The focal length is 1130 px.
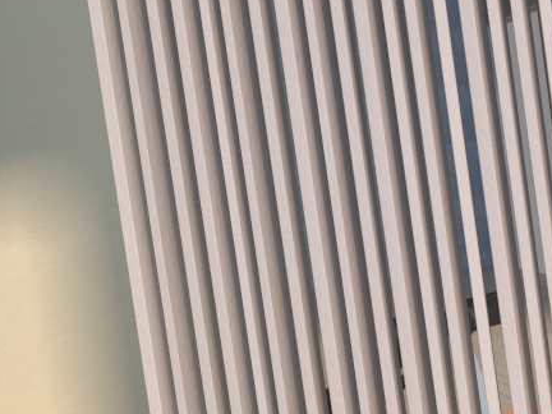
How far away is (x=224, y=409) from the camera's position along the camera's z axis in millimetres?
1324

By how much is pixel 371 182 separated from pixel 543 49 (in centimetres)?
25

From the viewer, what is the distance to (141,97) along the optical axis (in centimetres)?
128

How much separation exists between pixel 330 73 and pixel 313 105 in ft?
0.13

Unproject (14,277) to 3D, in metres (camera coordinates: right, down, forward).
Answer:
(-1.11, 0.30, 4.73)

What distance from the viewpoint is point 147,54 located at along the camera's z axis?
51.6 inches

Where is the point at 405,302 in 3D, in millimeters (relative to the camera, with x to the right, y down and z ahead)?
(147, 110, 1325)

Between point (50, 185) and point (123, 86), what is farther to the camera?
point (50, 185)

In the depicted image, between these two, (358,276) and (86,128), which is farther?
(86,128)

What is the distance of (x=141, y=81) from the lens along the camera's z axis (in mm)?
1290

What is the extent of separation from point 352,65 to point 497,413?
435mm

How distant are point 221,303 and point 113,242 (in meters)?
3.54

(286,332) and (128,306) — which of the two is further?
(128,306)

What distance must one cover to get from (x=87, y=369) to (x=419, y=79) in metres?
3.68

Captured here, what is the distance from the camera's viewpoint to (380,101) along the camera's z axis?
1319 mm

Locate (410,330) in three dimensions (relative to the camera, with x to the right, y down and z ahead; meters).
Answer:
(0.15, 0.14, 1.33)

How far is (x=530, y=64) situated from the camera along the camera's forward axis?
1.35 metres

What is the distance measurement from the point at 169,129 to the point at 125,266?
356 cm

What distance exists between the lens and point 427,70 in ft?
4.39

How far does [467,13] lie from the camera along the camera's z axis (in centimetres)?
133

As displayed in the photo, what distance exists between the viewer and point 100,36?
128cm
